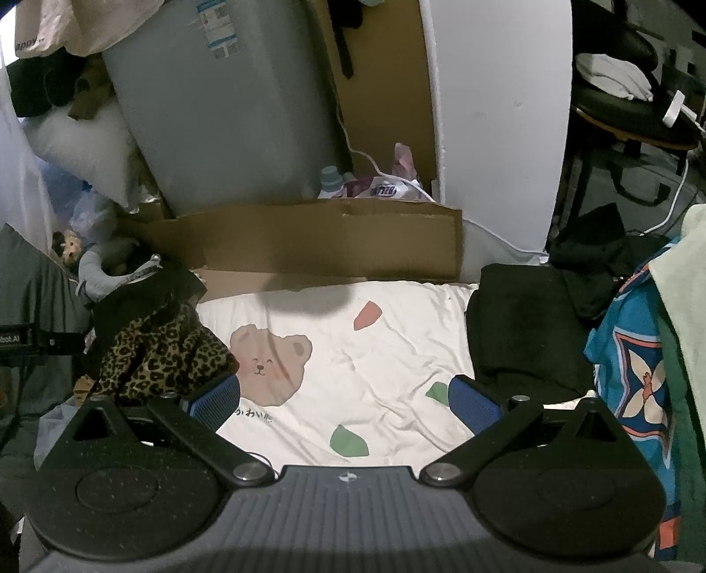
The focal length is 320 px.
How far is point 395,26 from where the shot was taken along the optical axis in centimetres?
43.7

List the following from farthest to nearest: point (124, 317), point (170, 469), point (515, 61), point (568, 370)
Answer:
point (124, 317), point (568, 370), point (515, 61), point (170, 469)

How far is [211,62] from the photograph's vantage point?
0.417 metres

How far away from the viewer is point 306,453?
52.7cm

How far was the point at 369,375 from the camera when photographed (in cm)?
59.6

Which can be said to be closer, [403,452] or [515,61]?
[515,61]

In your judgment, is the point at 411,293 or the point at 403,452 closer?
the point at 403,452

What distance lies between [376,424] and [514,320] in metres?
0.327

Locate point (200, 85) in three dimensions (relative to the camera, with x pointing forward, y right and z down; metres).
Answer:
(0.455, -0.255, -0.376)

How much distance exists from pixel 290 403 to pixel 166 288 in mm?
424

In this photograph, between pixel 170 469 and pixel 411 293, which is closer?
pixel 170 469

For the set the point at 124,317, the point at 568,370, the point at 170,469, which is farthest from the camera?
the point at 124,317

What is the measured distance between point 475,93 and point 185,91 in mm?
500

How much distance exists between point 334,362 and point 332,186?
367 mm

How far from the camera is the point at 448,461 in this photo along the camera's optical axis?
2.31 inches

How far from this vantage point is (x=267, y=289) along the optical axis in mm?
792

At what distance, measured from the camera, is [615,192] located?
562 millimetres

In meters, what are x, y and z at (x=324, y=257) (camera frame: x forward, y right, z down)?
(0.731, -0.045, -0.090)

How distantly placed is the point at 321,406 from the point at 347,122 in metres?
0.593

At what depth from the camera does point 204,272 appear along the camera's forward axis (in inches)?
35.02

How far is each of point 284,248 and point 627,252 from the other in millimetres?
798

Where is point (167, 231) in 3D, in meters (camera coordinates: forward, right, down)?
(0.820, -0.500, -0.187)

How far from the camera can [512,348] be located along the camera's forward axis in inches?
21.59
